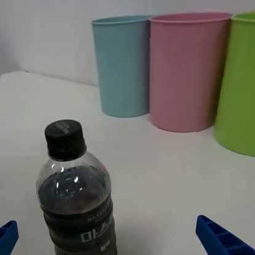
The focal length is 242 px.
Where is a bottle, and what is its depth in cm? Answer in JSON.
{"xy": [79, 205], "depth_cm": 20.0}
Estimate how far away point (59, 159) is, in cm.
19.1
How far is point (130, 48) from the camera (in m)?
0.54
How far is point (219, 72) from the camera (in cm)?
48.3
